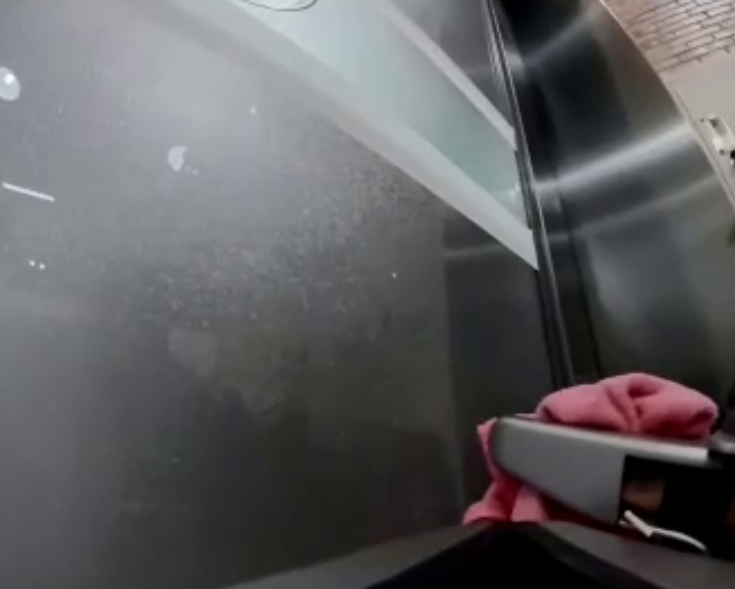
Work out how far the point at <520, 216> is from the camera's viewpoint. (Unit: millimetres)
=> about 318 millimetres
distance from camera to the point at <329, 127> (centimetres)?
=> about 19.8 centimetres
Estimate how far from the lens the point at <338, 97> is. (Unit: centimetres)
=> about 20.9 centimetres
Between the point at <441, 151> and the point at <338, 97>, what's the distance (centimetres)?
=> about 9.6 centimetres
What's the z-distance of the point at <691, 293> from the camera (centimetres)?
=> about 27.7 centimetres
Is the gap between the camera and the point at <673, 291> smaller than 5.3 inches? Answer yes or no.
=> no
